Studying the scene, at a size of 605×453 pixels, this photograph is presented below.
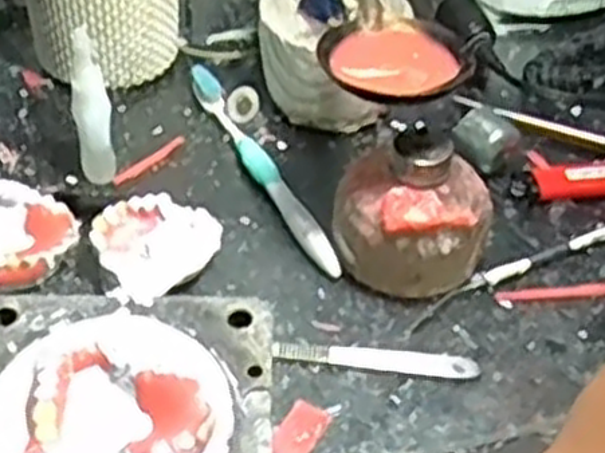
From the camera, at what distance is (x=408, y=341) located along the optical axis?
477 mm

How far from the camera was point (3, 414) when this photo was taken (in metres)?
0.388

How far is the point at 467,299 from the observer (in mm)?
499

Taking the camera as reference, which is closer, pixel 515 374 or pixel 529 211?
pixel 515 374

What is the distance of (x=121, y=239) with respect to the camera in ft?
1.631

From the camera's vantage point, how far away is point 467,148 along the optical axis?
1.866ft

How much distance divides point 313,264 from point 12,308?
153mm

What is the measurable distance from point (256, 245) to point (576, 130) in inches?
8.16

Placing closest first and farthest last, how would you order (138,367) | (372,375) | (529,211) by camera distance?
(138,367) < (372,375) < (529,211)

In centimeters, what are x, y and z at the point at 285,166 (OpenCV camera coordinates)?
(-1.0, -3.4, 57.8)

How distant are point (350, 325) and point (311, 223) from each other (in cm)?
6.1

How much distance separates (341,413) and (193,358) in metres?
0.076

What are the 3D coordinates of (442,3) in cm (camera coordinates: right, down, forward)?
(8.5, -13.6, 62.0)

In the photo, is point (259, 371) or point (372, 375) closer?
point (259, 371)

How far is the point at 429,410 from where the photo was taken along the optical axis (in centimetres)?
44.7

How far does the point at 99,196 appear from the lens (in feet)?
1.790

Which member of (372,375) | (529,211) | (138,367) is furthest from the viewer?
(529,211)

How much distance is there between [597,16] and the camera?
711mm

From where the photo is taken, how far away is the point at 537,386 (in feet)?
1.515

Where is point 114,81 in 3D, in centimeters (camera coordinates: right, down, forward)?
(-11.2, -8.7, 60.4)

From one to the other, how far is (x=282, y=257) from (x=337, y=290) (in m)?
0.036

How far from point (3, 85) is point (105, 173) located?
0.115 metres

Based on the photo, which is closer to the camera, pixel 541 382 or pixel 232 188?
pixel 541 382
